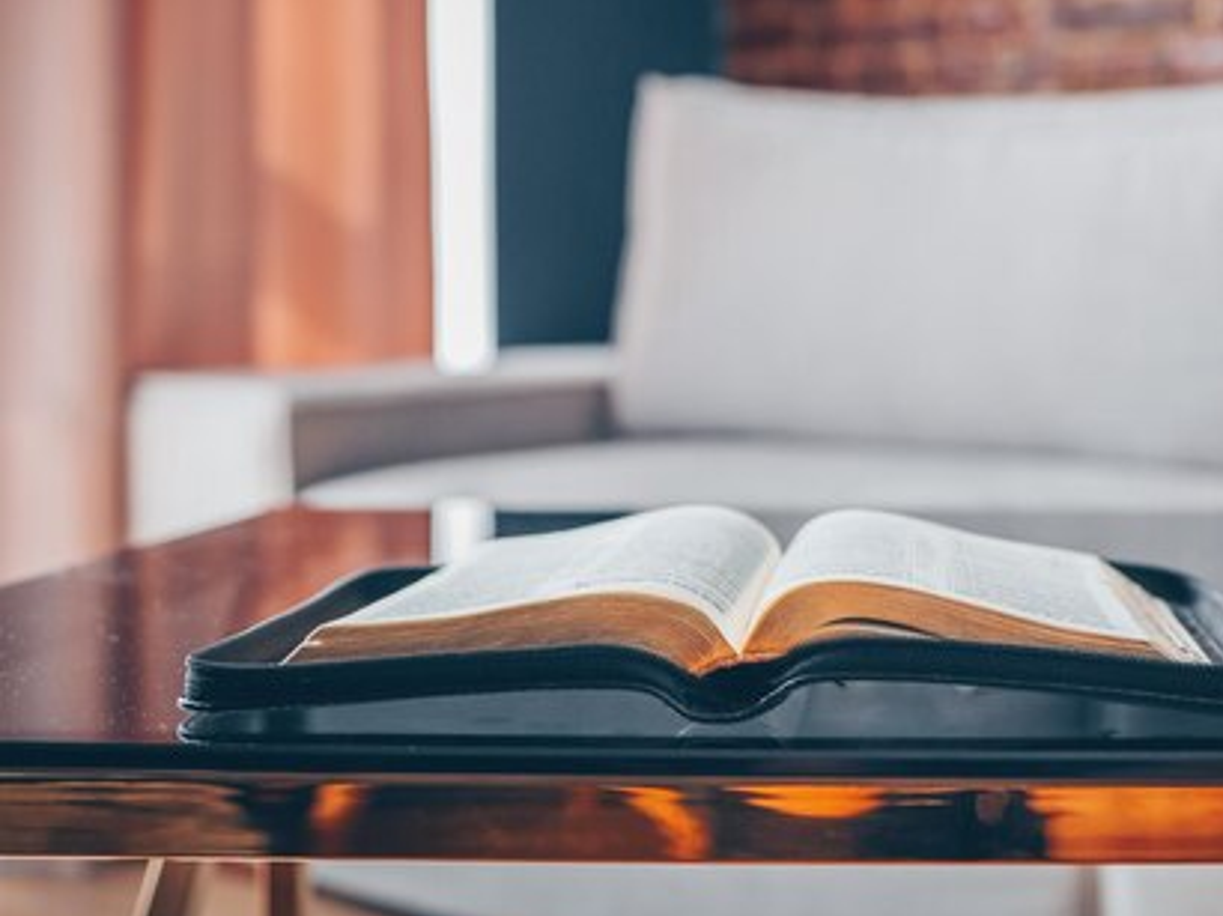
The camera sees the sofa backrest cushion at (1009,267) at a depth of 252 centimetres.
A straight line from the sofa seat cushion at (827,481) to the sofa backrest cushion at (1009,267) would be 37 centimetres long.
